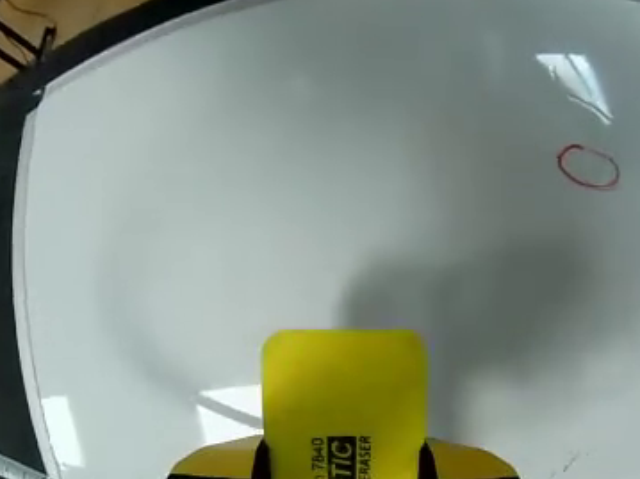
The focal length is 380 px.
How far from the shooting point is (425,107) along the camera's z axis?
0.599 feet

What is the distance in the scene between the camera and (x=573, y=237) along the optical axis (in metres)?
0.159

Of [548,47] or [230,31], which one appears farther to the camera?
[230,31]

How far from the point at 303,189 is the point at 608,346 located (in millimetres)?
178

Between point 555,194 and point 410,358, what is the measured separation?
13.1 cm

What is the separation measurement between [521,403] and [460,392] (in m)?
0.033

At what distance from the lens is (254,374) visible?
0.570 feet

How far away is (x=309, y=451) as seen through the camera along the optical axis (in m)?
0.087

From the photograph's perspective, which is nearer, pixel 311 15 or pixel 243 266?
pixel 243 266

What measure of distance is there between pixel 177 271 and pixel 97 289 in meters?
0.061

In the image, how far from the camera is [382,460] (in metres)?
0.085

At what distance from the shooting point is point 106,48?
23.7 centimetres

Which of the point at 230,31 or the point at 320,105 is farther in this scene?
the point at 230,31

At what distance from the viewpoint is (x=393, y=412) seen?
0.291 feet

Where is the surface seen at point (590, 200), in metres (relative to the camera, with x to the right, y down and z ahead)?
(0.141, -0.025, 0.160)

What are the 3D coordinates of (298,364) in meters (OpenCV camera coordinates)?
(-0.006, 0.032, 0.094)

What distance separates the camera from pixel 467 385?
0.156m
